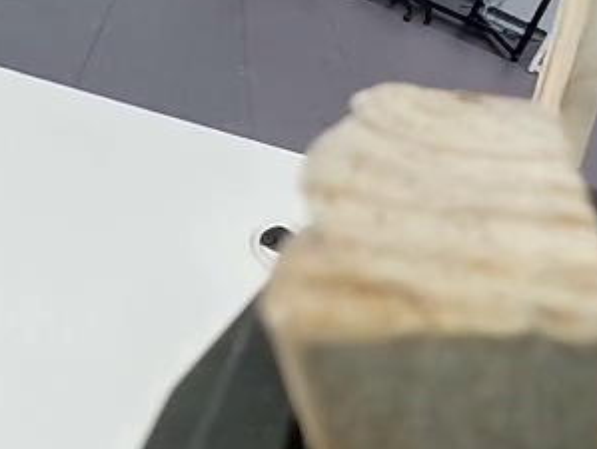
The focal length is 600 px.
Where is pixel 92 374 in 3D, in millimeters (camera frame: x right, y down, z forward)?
(-86, 65, 297)

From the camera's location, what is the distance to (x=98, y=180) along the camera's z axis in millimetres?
396

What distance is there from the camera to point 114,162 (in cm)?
41.2

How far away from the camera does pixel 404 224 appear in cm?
6.3

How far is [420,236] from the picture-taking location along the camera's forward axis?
0.062 metres

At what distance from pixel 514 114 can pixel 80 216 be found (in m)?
0.325

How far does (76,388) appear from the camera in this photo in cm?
28.9

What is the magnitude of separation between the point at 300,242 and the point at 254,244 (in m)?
0.337

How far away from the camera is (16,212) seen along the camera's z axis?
0.357 metres

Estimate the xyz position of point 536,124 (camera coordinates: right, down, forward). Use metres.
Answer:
(0.032, -0.014, 0.077)

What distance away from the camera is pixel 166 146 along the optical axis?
0.443 metres

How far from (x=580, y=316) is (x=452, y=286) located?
1.2 cm

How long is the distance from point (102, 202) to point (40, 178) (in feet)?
0.112

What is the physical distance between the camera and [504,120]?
0.077 m

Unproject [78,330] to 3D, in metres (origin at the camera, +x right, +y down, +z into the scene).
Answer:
(-0.097, 0.048, 0.313)

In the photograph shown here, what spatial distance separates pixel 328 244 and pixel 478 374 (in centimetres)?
2.0

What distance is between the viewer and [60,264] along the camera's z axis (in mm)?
339
